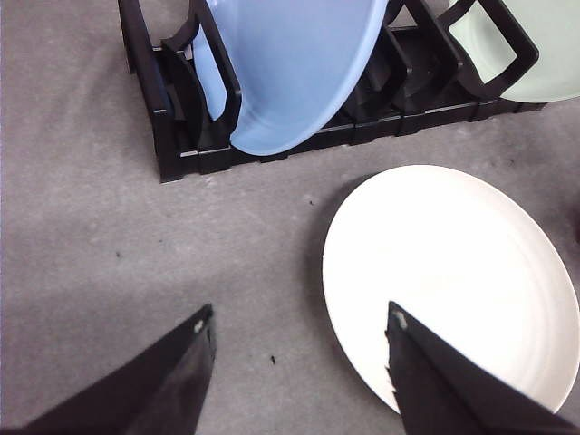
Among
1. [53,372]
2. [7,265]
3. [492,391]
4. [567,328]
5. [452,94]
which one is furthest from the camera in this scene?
[452,94]

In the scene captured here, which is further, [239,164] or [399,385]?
[239,164]

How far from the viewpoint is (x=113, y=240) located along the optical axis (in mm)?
284

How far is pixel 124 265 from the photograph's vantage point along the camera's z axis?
0.915 ft

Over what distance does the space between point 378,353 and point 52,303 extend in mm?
214

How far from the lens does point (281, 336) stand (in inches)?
11.13

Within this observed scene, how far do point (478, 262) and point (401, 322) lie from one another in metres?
0.259

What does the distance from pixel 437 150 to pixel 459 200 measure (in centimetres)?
6.1

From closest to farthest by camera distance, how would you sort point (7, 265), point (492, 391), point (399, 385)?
1. point (492, 391)
2. point (399, 385)
3. point (7, 265)

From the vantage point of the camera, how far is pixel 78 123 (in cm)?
31.8

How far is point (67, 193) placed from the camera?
0.291 m

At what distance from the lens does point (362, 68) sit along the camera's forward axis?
0.226m

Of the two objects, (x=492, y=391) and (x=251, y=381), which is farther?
(x=251, y=381)

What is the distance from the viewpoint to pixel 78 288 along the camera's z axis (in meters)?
0.265

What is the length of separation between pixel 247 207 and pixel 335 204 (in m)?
0.073

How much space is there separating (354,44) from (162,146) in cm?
14.2

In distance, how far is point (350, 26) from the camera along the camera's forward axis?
227mm

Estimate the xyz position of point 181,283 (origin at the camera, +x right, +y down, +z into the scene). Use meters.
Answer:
(-0.082, 0.045, 0.283)

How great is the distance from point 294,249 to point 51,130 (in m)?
0.203

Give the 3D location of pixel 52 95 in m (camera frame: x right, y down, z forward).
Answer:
(-0.195, -0.095, 0.323)

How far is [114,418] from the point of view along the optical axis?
0.071m

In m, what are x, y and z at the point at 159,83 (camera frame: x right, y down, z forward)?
(-0.088, -0.082, 0.255)

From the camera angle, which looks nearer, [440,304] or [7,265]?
[7,265]
